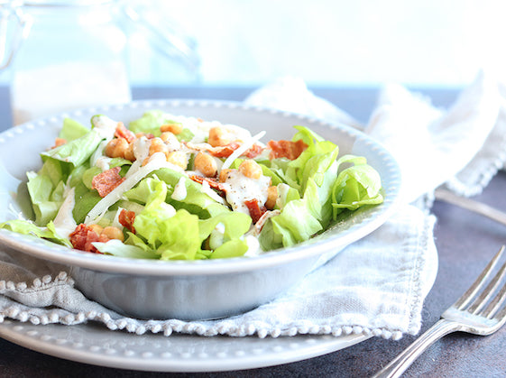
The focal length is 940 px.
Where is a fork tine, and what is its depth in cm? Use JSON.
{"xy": [478, 281], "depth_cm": 44.7}
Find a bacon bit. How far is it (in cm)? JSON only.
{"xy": [286, 149], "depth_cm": 48.5}
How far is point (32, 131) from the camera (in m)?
0.51
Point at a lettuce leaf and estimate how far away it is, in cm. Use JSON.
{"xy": [76, 149], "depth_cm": 46.2}
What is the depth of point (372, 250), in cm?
44.7
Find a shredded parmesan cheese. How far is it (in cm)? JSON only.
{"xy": [242, 150], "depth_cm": 45.6}
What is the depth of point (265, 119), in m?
0.53
